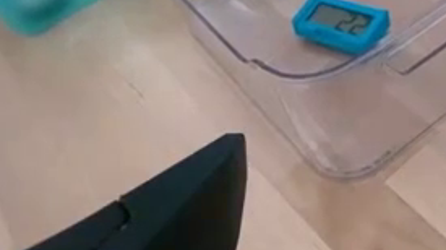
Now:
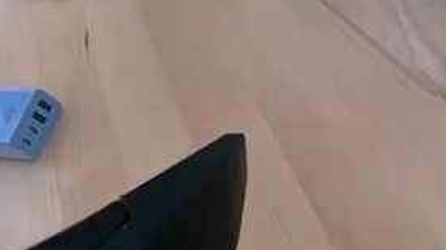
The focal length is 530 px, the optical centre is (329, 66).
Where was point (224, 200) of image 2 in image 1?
on the gripper
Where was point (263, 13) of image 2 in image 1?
[112, 136]
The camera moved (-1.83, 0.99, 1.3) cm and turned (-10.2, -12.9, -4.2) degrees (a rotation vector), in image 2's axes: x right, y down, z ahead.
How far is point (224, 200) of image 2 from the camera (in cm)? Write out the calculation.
Match in image 1: it moves with the camera, so can't triangulate
Depth by eye ≈ 9.0 cm
